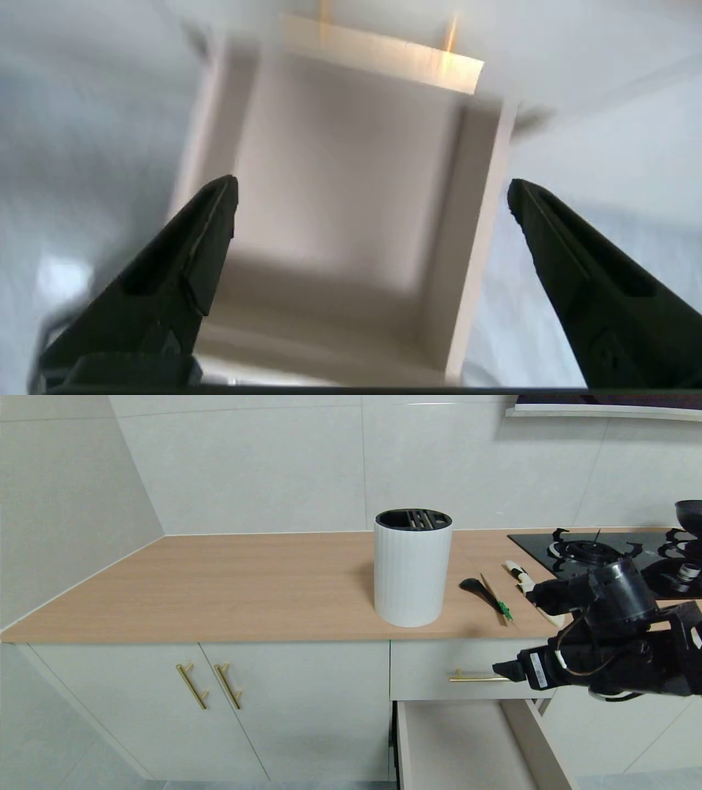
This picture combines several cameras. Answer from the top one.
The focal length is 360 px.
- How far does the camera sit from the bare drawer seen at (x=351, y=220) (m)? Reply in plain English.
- The estimated depth of the bare drawer seen at (x=351, y=220) from the camera is 0.53 m.
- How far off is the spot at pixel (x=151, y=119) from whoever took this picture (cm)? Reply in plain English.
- Looking through the camera, the spot at pixel (x=151, y=119) is about 86 cm away.
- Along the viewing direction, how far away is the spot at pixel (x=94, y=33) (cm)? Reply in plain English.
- From the lens, the spot at pixel (x=94, y=33) is about 40 cm away.
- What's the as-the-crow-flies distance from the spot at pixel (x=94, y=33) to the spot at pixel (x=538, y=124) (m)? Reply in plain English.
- Straight-line distance, the spot at pixel (x=94, y=33) to the spot at pixel (x=538, y=124): 0.51 m.
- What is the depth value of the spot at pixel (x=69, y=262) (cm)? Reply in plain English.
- The depth of the spot at pixel (x=69, y=262) is 86 cm.
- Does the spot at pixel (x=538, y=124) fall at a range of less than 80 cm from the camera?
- yes
